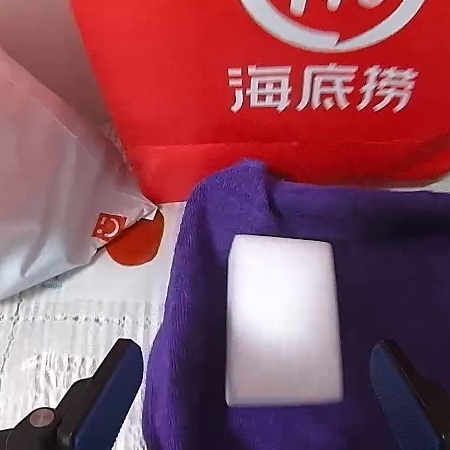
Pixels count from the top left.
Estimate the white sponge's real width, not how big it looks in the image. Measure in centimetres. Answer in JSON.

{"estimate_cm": 5.2}

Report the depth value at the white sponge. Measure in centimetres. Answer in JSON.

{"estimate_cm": 15.7}

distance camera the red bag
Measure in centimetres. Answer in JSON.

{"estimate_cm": 12.6}

